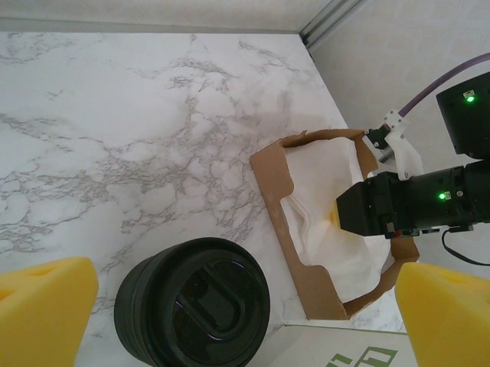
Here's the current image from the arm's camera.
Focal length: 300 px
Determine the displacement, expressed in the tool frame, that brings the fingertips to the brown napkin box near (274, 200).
Right: 3.1 centimetres, then down: 11.9 centimetres, then forward: 22.7 centimetres

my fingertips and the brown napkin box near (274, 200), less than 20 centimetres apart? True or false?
False

